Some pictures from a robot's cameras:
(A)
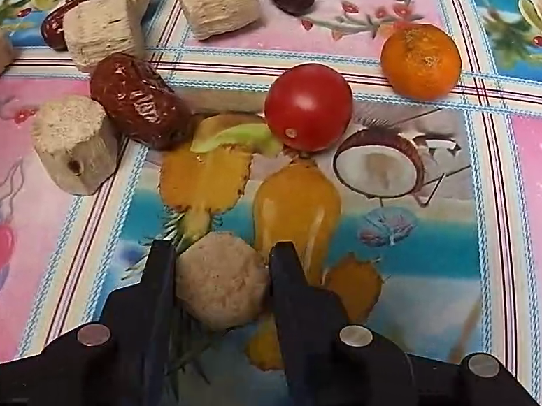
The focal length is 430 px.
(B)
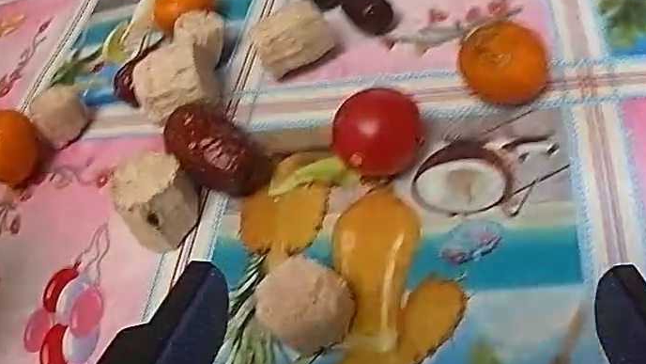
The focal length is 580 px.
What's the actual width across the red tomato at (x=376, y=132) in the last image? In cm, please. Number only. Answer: 3.1
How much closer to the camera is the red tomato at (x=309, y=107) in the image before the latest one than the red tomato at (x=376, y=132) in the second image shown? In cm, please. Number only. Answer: 4.8
